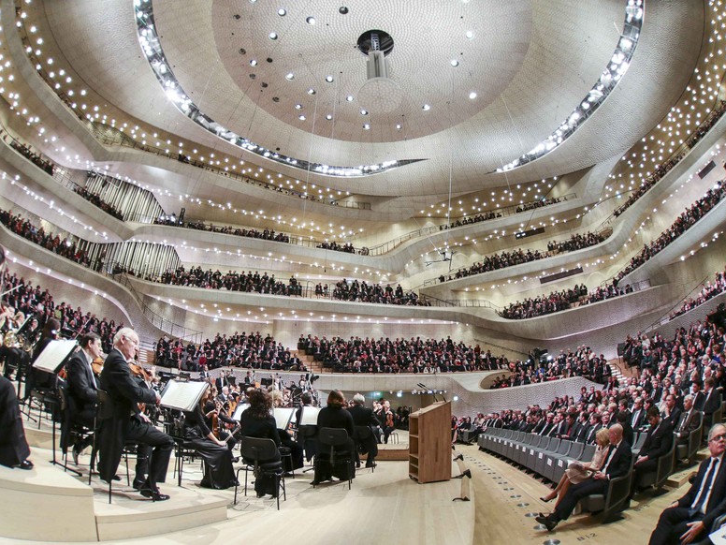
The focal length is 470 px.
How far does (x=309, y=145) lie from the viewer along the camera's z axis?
23.6m

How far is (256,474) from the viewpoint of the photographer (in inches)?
175

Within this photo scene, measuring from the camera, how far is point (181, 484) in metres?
4.27

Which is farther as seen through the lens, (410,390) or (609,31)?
(410,390)

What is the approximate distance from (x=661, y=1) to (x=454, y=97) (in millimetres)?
7471

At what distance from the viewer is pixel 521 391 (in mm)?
18500

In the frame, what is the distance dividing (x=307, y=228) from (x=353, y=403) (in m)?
21.6

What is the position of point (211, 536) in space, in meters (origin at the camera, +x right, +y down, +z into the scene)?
(-1.00, 1.74, 3.05)

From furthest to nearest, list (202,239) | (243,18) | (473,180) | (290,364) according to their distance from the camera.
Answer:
(473,180) > (202,239) > (290,364) > (243,18)

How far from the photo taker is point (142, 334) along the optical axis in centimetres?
1835

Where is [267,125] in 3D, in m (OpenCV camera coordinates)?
(-4.54, -6.90, 21.91)

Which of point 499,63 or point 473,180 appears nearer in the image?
point 499,63

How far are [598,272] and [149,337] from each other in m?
21.5

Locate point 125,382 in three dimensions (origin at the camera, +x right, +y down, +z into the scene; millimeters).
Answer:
(-1631, 756, 3158)

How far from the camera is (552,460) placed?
5.95 metres

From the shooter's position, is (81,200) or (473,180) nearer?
(81,200)

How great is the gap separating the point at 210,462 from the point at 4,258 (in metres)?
2.51

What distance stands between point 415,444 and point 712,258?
1749 cm

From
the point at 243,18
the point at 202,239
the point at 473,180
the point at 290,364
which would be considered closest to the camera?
the point at 243,18

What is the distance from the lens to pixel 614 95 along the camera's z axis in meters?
18.9

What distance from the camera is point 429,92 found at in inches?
768

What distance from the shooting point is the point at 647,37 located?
630 inches

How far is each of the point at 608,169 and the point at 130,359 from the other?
992 inches
